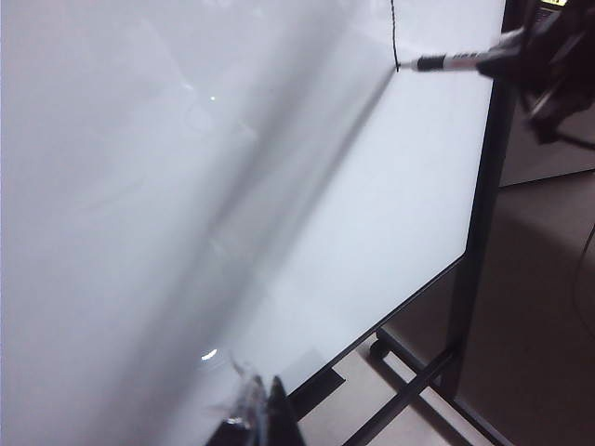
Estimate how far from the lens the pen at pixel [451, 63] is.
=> 35.2 centimeters
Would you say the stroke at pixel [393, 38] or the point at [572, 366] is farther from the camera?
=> The point at [572, 366]
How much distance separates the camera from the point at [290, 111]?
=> 35.9 centimeters
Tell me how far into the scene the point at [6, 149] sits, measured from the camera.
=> 24.9 centimeters
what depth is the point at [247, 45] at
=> 30.7 centimeters
